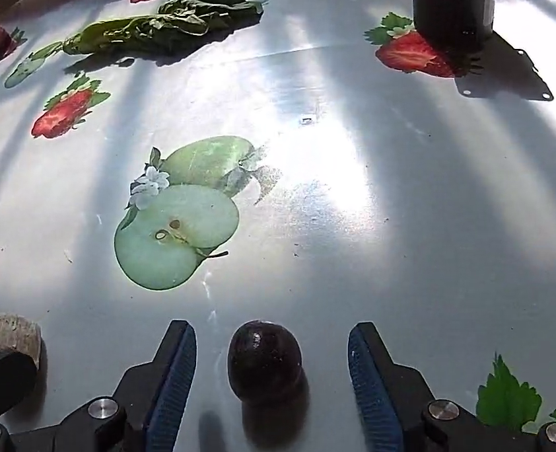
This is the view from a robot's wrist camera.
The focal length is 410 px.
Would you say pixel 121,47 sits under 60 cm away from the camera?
Yes.
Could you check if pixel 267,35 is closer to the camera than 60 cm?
Yes.
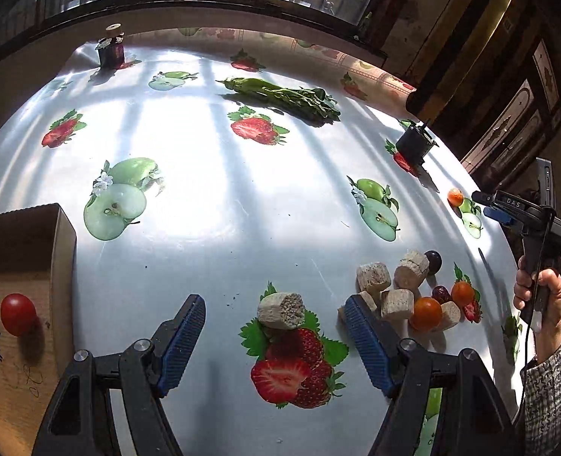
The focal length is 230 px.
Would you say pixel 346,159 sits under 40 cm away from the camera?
Yes.
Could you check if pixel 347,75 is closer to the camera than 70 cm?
Yes.
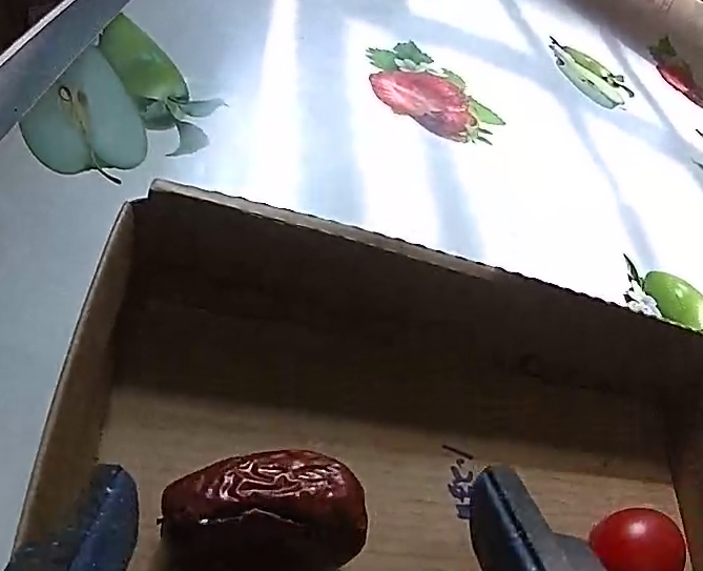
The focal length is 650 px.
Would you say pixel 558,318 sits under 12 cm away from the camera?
No.
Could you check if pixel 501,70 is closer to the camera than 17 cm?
No.
